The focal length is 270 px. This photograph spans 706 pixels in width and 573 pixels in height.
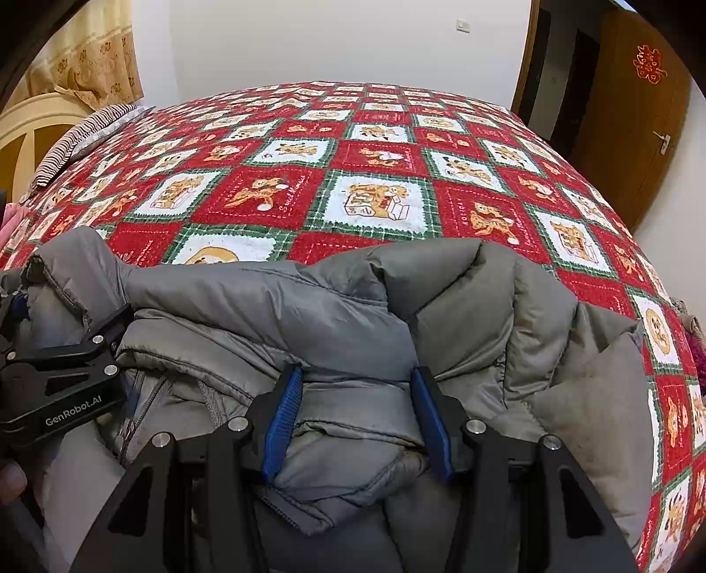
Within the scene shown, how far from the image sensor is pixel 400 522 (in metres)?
0.072

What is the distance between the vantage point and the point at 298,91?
541 mm

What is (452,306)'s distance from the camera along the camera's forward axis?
11.0 cm

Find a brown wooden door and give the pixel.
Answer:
(636,118)

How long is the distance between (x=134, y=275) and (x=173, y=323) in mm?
55

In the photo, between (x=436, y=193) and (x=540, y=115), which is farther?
(x=540, y=115)

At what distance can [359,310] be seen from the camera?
4.16 inches

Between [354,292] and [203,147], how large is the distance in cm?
35.3

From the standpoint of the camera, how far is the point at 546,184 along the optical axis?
0.860ft

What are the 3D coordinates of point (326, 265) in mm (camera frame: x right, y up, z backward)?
(-13, 17, -116)

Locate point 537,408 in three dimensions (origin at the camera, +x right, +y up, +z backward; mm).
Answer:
(82, -48, -97)

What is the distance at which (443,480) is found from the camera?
0.060m

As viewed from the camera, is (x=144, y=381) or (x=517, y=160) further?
(x=517, y=160)

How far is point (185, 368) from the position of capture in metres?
0.098

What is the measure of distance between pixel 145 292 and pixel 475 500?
16.5 centimetres

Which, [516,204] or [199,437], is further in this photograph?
[516,204]

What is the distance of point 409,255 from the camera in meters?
0.112

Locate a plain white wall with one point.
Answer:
[344, 39]

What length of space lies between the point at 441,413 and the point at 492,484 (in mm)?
32
